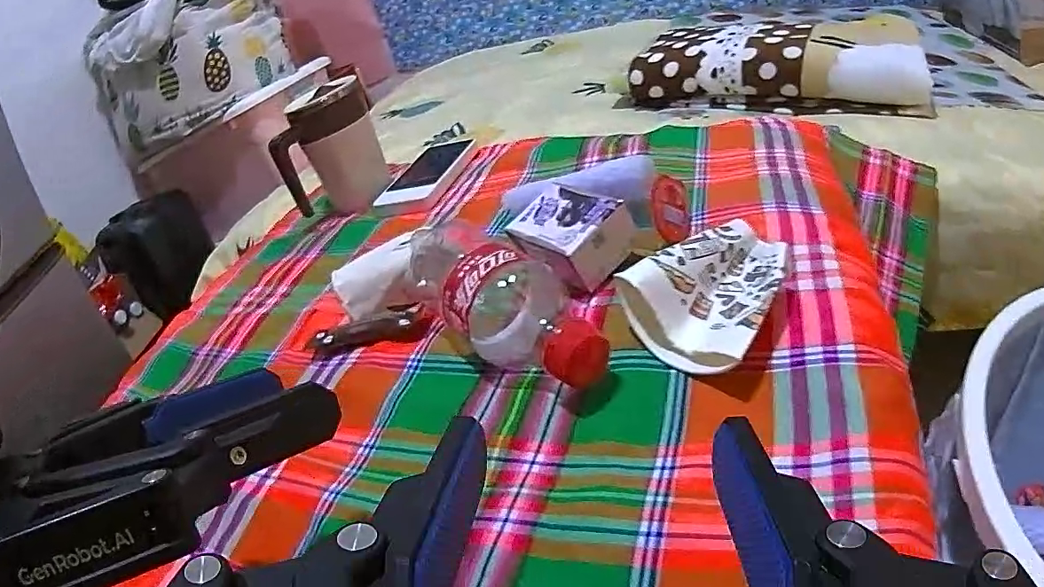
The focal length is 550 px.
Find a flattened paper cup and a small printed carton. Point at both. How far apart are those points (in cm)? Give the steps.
Flattened paper cup: at (714, 292), depth ~ 28.7 cm
Small printed carton: at (579, 230), depth ~ 32.5 cm
Difference across the image ~ 8.2 cm
Depth difference = 32.5 - 28.7 = 3.8 cm
Total distance = sqrt(difference across the image**2 + depth difference**2) = sqrt(8.2**2 + 3.8**2) = 9.0 cm
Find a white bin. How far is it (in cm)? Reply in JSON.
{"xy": [996, 416], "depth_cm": 27.1}
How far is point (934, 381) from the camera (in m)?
0.689
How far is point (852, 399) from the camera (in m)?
0.229
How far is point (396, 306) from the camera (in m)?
0.362
